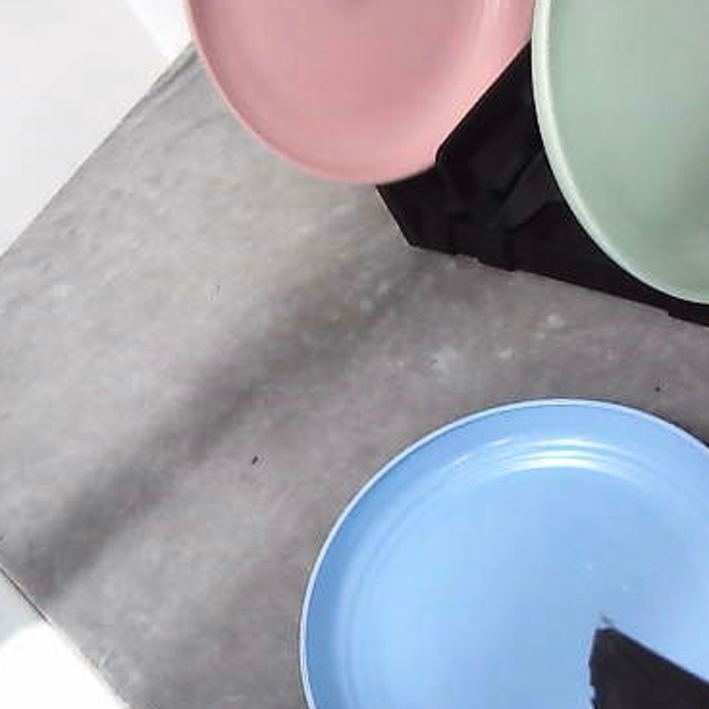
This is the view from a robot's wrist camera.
The rack at pixel (461, 207) lies roughly 0.420 meters from the fingertips.
Getting the fingertips onto the green plate at pixel (673, 128) requires moving 0.165 meters to the right, 0.066 meters up and 0.290 meters forward.
Aiming the tool tip at the pink plate at pixel (355, 72) without moving forward requires 0.041 meters to the right and 0.094 meters up.
The lateral shift required before the jaws line up with the blue plate at pixel (538, 617) is 0.108 meters to the right.
